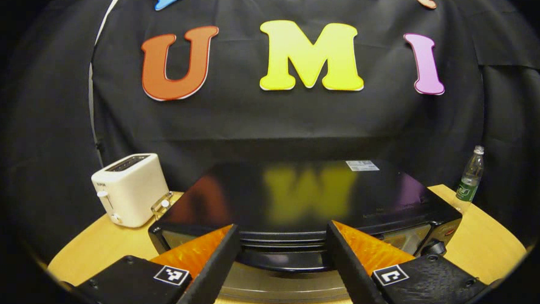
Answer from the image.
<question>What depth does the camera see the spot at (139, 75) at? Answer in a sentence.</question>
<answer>In this image, the depth of the spot at (139, 75) is roughly 50.8 centimeters.</answer>
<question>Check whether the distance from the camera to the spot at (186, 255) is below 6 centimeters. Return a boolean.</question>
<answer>false</answer>
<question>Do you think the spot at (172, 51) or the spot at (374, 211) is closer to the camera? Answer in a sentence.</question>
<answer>Of the spot at (172, 51) and the spot at (374, 211), the camera is closer to the spot at (374, 211).</answer>
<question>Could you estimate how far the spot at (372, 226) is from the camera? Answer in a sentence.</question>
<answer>The estimated depth of the spot at (372, 226) from the camera is 12.9 centimeters.</answer>
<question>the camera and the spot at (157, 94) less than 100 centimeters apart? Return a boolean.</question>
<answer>true</answer>
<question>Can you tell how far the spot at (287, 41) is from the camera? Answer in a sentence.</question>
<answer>The spot at (287, 41) is at a depth of 48.6 centimeters.</answer>
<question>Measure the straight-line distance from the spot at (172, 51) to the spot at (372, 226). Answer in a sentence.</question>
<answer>The spot at (372, 226) lies at a distance from the spot at (172, 51) of about 70.1 centimeters.</answer>
